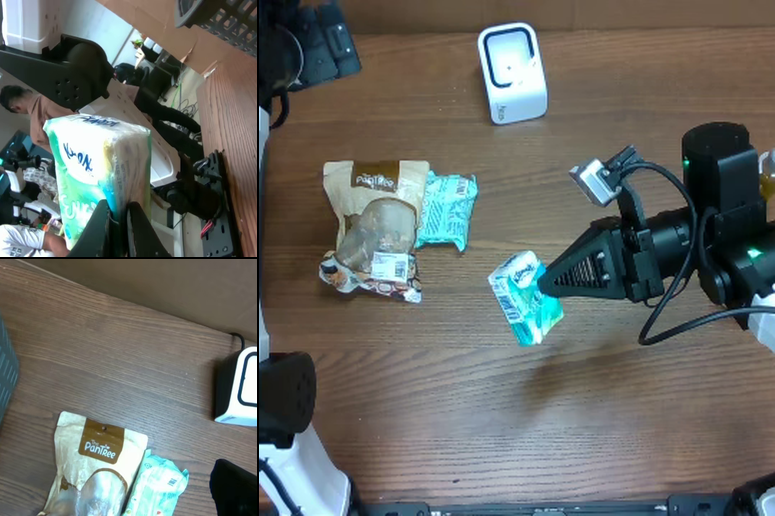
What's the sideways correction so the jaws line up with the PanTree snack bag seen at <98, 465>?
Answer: It's 0.002 metres right.
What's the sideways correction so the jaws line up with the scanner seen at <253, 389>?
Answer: It's 0.242 metres right.
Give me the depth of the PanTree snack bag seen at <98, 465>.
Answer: The depth is 0.361 metres.
